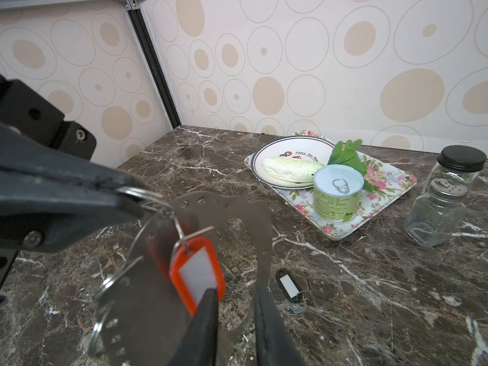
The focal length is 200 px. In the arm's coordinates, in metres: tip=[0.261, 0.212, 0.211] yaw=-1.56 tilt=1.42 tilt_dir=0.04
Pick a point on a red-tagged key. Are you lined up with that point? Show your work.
Red-tagged key: pixel (194, 270)
Going straight down, the gripper lands at: (233, 298)
Gap right in the picture ≈ -0.013 m
Gap up in the picture ≈ 0.004 m
Picture right, in the arm's axes = (cos(yaw), sin(yaw)) = (cos(-1.56), sin(-1.56)) = (0.011, -1.000)
Picture up, in the arm's axes = (-sin(yaw), cos(yaw)) = (1.000, 0.011)
Move = gap right × picture right + gap up × picture up = -0.013 × (0.011, -1.000) + 0.004 × (1.000, 0.011) = (0.004, 0.013) m
Target = tip + move = (0.261, 0.212) + (0.004, 0.013) = (0.265, 0.225) m
Length of the move = √(0.004² + 0.013²) = 0.014 m
Lined up (within 0.02 m)? 0.014 < 0.02, so yes
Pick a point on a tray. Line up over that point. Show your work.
Tray: pixel (392, 182)
Going straight down, the gripper lands at: (233, 298)
Gap right in the picture ≈ 0.270 m
Gap up in the picture ≈ 0.265 m
Picture right, in the arm's axes = (cos(yaw), sin(yaw)) = (cos(-1.56), sin(-1.56)) = (0.011, -1.000)
Picture up, in the arm's axes = (-sin(yaw), cos(yaw)) = (1.000, 0.011)
Move = gap right × picture right + gap up × picture up = 0.270 × (0.011, -1.000) + 0.265 × (1.000, 0.011) = (0.268, -0.267) m
Target = tip + move = (0.261, 0.212) + (0.268, -0.267) = (0.529, -0.055) m
Length of the move = √(0.268² + (-0.267)²) = 0.378 m
Already lined up (within 0.02 m)? 0.378 ≥ 0.02, so no
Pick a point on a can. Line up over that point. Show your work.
Can: pixel (339, 182)
Going straight down, the gripper lands at: (233, 298)
Gap right in the picture ≈ 0.148 m
Gap up in the picture ≈ 0.218 m
Picture right, in the arm's axes = (cos(yaw), sin(yaw)) = (cos(-1.56), sin(-1.56)) = (0.011, -1.000)
Picture up, in the arm's axes = (-sin(yaw), cos(yaw)) = (1.000, 0.011)
Move = gap right × picture right + gap up × picture up = 0.148 × (0.011, -1.000) + 0.218 × (1.000, 0.011) = (0.220, -0.146) m
Target = tip + move = (0.261, 0.212) + (0.220, -0.146) = (0.481, 0.066) m
Length of the move = √(0.220² + (-0.146)²) = 0.264 m
Already lined up (within 0.02 m)? 0.264 ≥ 0.02, so no
